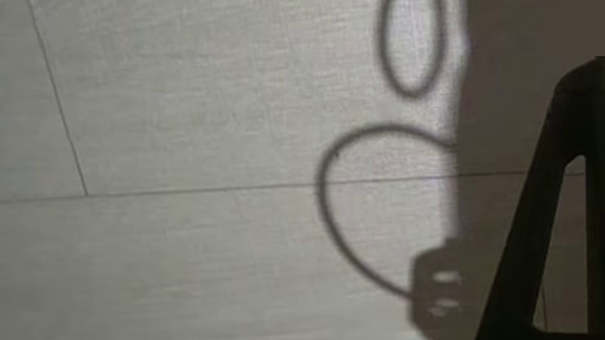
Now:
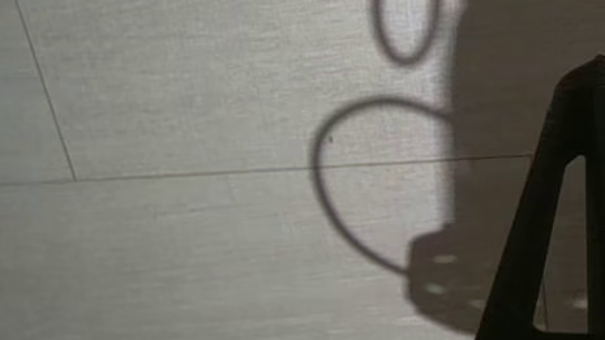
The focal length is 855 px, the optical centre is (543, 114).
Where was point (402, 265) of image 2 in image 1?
[404, 282]
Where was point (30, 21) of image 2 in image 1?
[47, 40]
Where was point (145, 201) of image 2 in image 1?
[154, 217]
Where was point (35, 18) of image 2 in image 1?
[52, 38]
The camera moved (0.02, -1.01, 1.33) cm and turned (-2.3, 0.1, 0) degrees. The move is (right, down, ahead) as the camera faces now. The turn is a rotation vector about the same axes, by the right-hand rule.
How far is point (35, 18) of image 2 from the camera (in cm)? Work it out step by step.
Same point in image 1: (52, 38)
Lens distortion: small
Without the rotation = (52, 38) rotated by (2.3, -0.1, 0) degrees = (48, 3)
Shift in y = 3 − 18 = -15 px
Pixels from centre = 3 − 114 = -111 px
Depth = (focal length × move down − pixels from centre × move ahead) ÷ shift = (855 × (-1.01) − (-111) × 1.33) ÷ (-15) = (-863.55 − (-147.63)) ÷ (-15) = -715.92 ÷ (-15) = 47.7 cm
